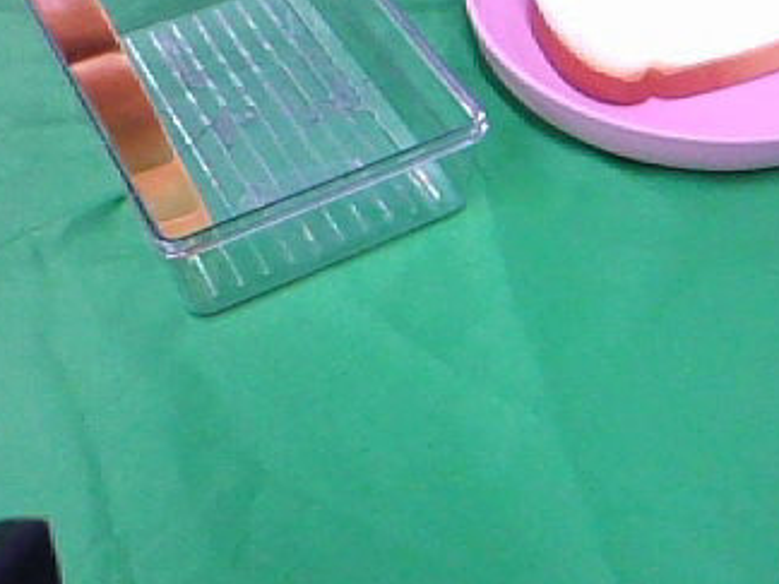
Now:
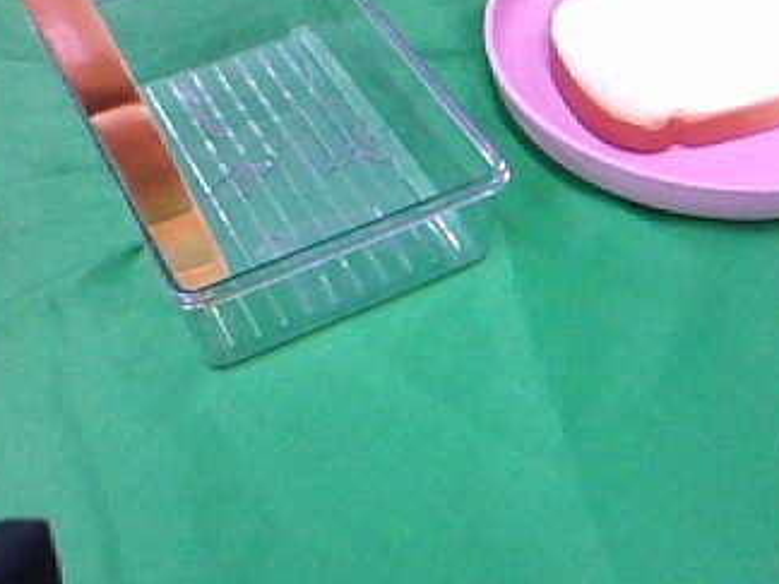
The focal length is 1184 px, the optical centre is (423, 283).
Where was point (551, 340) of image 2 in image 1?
[531, 288]
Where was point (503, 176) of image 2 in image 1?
[482, 127]
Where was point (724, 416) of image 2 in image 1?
[700, 362]
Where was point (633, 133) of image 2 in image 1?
[610, 84]
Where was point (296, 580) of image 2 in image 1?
[281, 522]
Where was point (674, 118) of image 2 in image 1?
[651, 70]
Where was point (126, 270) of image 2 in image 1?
[109, 219]
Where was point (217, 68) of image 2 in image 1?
[197, 19]
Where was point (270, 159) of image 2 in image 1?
[251, 110]
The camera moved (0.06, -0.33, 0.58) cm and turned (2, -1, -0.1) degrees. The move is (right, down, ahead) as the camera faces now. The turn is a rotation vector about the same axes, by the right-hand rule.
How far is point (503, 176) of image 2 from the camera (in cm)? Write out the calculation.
Match in image 1: (482, 127)
Lens distortion: small
Without the rotation = (482, 127) rotated by (-2, 1, 0.1) degrees = (503, 169)
Disparity in y = 169 - 176 = -7 px, too small to triangulate
Estimated depth: about 43.7 cm
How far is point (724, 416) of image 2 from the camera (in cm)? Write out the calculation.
Match in image 1: (700, 362)
Lens distortion: small
Without the rotation = (700, 362) rotated by (-2, 1, 0.1) degrees = (723, 405)
Disparity in y = 405 - 416 = -11 px
Pixels from centre = 405 - 283 = 122 px
Depth = (focal length * move down - pixels from centre * move ahead) / disparity = (1184 * (-0.33) - 122 * 0.58) / (-11) = (-390.72 - 70.76) / (-11) = -461.48 / (-11) = 42.0 cm
